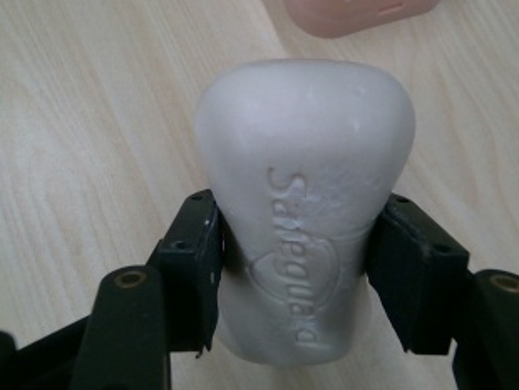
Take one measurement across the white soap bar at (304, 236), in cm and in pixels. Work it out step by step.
Real size ≈ 7.0 cm
Opposite edges: (304, 61), (304, 364)
Apparent size = 364 − 61 = 303 px
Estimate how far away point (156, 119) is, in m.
0.16
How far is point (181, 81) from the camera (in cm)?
16.8
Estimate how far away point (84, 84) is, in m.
0.16
